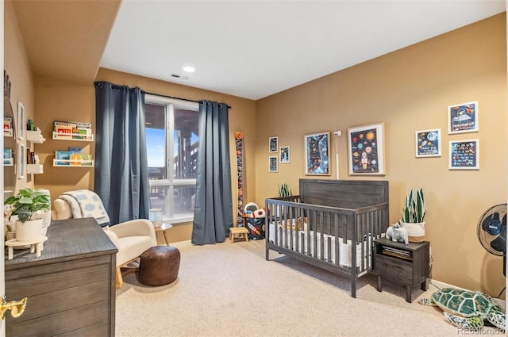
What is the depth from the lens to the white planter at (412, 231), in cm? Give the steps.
Opposite edges: (400, 224), (425, 224)
Physical size across the view ≈ 23.7 cm
Apparent size = 425 - 400 = 25 px
Focal length ≈ 270 px
Depth = focal length · physical size / apparent size = 270 · 23.7 / 25 = 256.0 cm
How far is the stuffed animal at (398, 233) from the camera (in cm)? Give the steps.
Opposite edges: (385, 233), (408, 234)
Physical size across the view ≈ 21.9 cm
Apparent size = √((408 - 385)² + (234 - 233)²) = 23 px
Depth = focal length · physical size / apparent size = 270 · 21.9 / 23 = 257.1 cm
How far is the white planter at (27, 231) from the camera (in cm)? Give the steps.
Opposite edges: (15, 230), (42, 230)
Physical size across the view ≈ 12.1 cm
Apparent size = 42 - 15 = 27 px
Depth = focal length · physical size / apparent size = 270 · 12.1 / 27 = 121.0 cm
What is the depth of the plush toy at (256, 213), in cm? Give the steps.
Opposite edges: (249, 214), (265, 214)
Physical size across the view ≈ 26.1 cm
Apparent size = 265 - 249 = 16 px
Depth = focal length · physical size / apparent size = 270 · 26.1 / 16 = 440.4 cm
